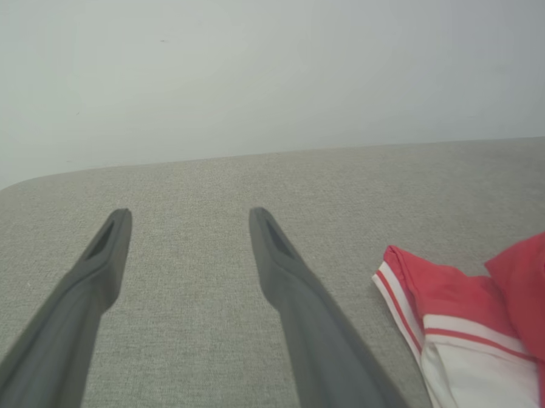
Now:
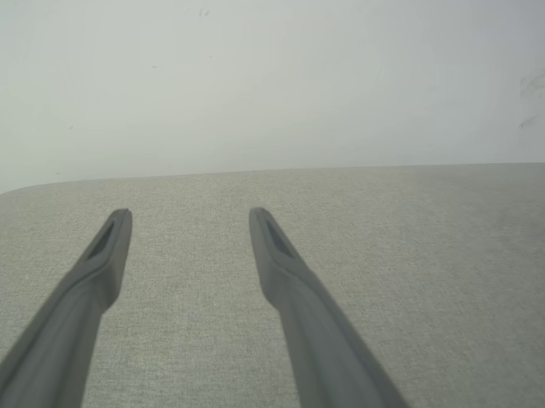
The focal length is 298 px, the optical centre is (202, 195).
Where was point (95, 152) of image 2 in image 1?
[104, 138]
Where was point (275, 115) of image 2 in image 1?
[298, 89]
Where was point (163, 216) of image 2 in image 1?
[178, 209]
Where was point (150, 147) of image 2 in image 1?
[162, 130]
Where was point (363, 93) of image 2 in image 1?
[398, 60]
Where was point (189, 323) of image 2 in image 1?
[213, 343]
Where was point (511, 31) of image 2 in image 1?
out of view
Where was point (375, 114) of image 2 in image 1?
[411, 84]
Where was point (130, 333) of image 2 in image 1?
[144, 355]
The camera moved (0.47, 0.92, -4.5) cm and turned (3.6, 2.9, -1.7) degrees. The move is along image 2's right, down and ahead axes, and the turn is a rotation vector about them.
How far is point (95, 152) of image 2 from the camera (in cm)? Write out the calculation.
Match in image 1: (104, 138)
Lens distortion: small
Corrected for the turn = (104, 138) rotated by (-3.6, -2.9, 1.7) degrees = (90, 153)
Disparity in x = 90 - 95 = -5 px, too small to triangulate
Estimated depth ~ 72.3 cm
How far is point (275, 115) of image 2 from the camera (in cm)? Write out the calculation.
Match in image 1: (298, 89)
Lens distortion: small
Corrected for the turn = (298, 89) rotated by (-3.6, -2.9, 1.7) degrees = (283, 114)
Disparity in x = 283 - 275 = 8 px, too small to triangulate
Estimated depth ~ 66.5 cm
